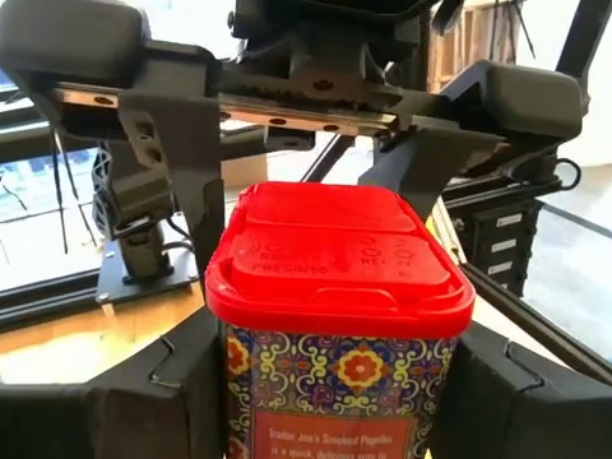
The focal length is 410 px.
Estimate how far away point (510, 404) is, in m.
0.058
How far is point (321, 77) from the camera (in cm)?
12.9
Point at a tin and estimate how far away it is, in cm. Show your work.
Pixel: (341, 293)
Opposite edges: (219, 320), (471, 320)
Size in the image = 471 - 219 = 252 px
True size: about 4.1 cm
Distance = focal length * true size / size in the image = 410 * 4.1 / 252 = 6.7 cm
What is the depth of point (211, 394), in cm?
7.1
